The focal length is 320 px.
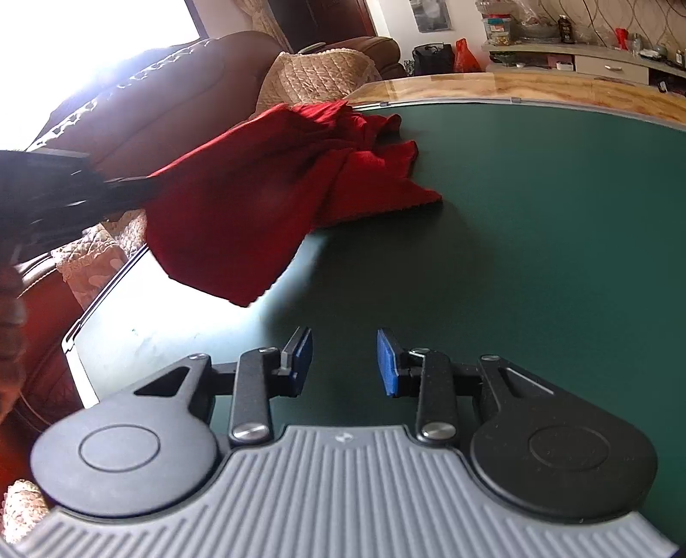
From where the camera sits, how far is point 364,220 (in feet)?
0.939

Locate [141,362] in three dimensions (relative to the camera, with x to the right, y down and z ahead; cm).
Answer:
(-19.2, 9.1, 24.5)

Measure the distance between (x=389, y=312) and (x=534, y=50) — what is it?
189.8 centimetres

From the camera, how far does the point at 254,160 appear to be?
21.7 cm

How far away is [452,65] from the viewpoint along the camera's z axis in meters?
1.648

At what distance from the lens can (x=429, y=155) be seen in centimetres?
34.0

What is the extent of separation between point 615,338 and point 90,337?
1.696 feet

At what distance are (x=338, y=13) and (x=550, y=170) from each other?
2734 millimetres

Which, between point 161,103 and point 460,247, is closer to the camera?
point 460,247

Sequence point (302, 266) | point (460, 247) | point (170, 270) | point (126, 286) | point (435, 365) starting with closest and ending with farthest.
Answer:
point (435, 365)
point (170, 270)
point (460, 247)
point (302, 266)
point (126, 286)

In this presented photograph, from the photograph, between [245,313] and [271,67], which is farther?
[271,67]

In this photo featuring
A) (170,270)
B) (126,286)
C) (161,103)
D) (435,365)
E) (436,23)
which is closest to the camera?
(435,365)

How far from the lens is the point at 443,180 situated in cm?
29.7

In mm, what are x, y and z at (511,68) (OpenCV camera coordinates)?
(958, -1141, 1420)

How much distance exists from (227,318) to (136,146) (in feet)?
4.108

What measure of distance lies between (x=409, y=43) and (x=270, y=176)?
87.95 inches

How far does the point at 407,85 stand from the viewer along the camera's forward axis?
648 millimetres

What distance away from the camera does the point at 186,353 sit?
236 millimetres

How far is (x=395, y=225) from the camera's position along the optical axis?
26.9cm

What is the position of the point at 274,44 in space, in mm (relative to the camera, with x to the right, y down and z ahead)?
(-413, -1257, 1484)

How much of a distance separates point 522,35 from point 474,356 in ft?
6.568

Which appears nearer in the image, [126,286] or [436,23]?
[126,286]

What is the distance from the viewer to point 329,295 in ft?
0.771
